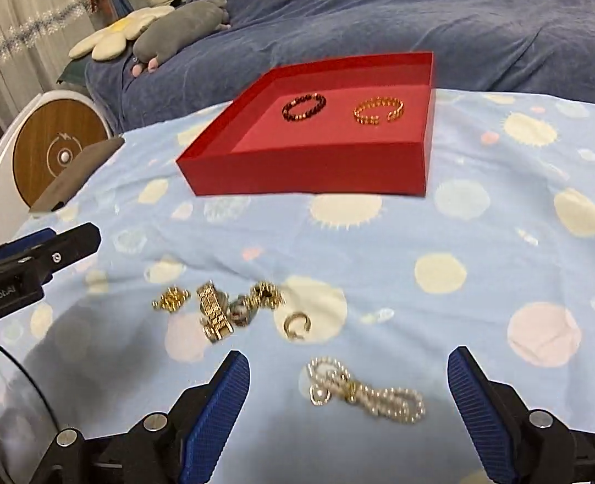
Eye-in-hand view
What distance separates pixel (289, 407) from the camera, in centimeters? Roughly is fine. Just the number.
17
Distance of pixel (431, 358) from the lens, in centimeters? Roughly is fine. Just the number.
17
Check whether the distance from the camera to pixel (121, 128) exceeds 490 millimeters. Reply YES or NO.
YES
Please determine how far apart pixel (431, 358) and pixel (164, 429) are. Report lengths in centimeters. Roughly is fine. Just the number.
15
